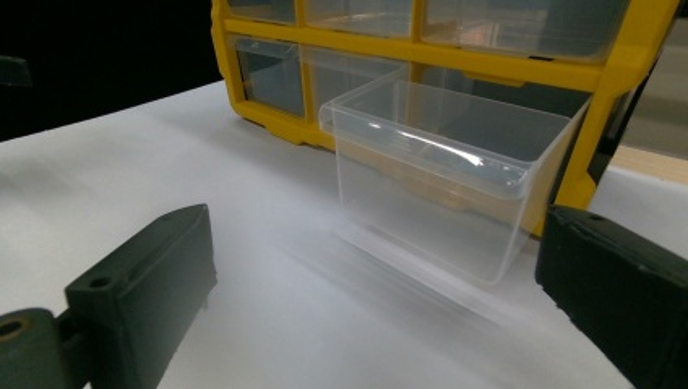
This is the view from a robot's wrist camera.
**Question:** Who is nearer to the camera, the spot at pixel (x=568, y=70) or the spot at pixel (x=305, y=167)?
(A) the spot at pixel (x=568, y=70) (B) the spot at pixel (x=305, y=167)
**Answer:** A

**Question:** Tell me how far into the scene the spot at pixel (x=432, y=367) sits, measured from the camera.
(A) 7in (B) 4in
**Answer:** A

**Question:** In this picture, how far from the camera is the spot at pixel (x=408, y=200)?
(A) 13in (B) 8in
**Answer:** B

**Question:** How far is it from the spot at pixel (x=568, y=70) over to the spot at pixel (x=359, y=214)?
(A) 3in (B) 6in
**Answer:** B

